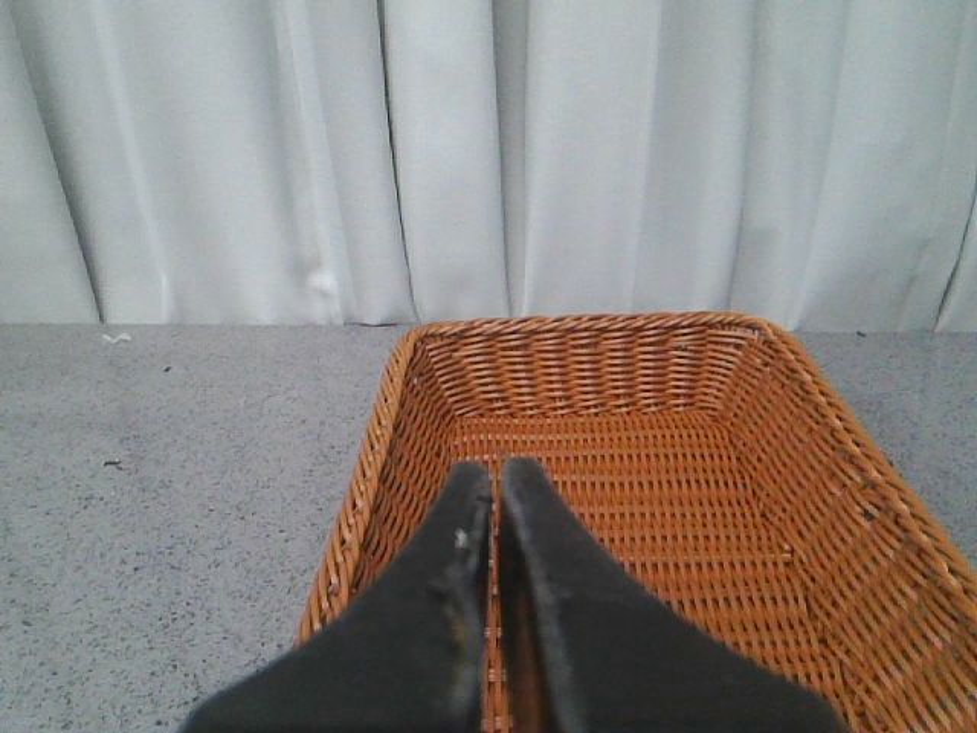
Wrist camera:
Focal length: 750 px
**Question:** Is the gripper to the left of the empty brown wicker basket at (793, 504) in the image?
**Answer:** yes

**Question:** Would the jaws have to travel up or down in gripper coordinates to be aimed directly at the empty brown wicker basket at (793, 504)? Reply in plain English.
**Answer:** To aim directly at the empty brown wicker basket at (793, 504), the end effector must shift, in its own frame, down.

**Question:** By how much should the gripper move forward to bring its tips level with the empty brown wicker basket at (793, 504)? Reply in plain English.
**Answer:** The approach depth from the fingertips to the empty brown wicker basket at (793, 504) is about 224 millimetres.

